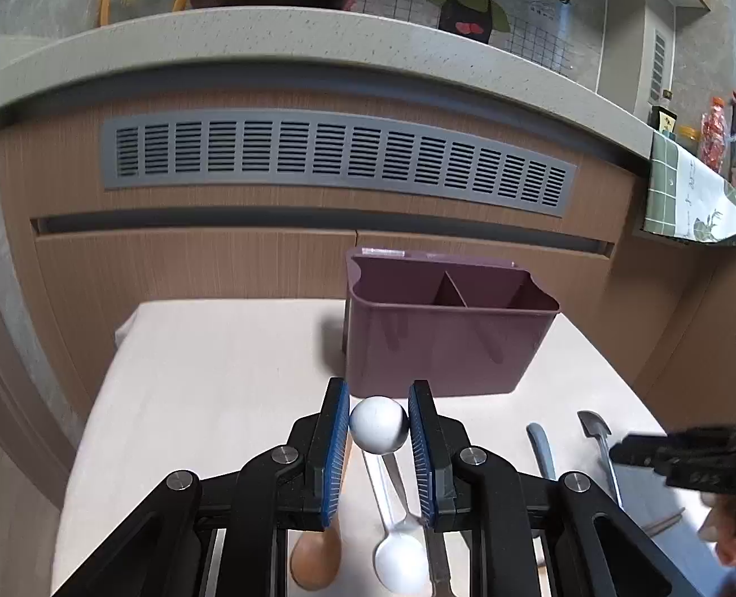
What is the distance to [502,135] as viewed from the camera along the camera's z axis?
36.1 centimetres

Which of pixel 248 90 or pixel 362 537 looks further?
pixel 248 90

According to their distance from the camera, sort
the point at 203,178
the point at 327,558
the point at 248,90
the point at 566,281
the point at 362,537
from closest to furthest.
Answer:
the point at 327,558
the point at 362,537
the point at 248,90
the point at 203,178
the point at 566,281

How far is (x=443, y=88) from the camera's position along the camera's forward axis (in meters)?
0.323

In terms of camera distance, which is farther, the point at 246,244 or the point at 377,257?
the point at 246,244

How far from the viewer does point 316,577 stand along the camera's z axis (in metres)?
0.157

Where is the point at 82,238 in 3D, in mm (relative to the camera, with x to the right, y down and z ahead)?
(-353, -74, 316)

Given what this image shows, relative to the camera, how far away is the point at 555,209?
42.7cm

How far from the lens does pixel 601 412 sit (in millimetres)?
309

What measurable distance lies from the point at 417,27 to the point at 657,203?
0.446 metres

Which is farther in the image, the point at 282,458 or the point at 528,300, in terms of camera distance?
the point at 528,300

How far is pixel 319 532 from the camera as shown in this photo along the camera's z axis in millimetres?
185

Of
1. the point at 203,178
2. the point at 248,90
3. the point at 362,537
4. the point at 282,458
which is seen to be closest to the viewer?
the point at 282,458

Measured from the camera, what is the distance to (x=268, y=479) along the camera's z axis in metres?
0.066

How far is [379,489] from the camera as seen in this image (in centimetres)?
22.6

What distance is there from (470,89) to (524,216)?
18.5 centimetres

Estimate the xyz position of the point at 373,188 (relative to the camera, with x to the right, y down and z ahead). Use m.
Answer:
(0.006, -0.122, 0.369)

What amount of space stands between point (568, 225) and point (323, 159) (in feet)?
1.183

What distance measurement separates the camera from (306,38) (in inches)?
9.91

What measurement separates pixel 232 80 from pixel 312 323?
10.97 inches

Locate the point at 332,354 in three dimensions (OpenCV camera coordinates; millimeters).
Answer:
(-36, 57, 348)

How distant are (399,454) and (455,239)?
27.8 centimetres

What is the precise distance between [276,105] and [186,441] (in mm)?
319
